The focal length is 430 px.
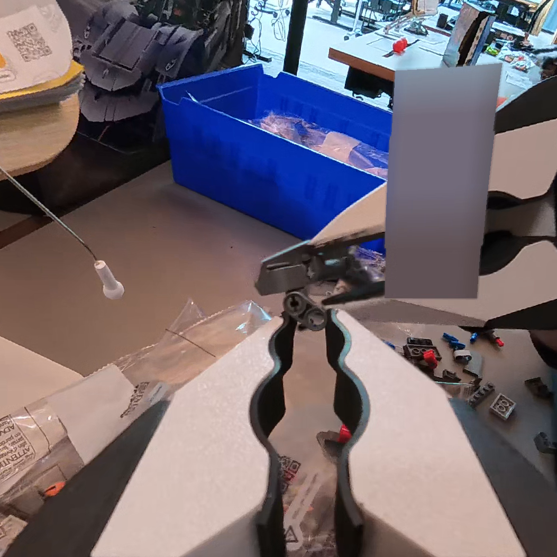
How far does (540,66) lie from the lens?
218.5 centimetres

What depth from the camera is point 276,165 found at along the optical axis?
470 millimetres

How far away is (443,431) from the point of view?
3.09 inches

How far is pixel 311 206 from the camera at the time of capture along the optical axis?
0.47 m

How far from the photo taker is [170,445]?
8.0 centimetres

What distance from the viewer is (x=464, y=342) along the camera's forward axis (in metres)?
0.41

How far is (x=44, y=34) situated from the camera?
0.712 feet

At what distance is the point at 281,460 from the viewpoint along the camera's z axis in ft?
0.64

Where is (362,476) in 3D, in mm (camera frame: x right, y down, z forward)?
(15, 36, 69)

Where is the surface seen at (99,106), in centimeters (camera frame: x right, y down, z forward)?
(-17.3, -15.9, 48.0)

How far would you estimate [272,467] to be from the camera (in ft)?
0.24
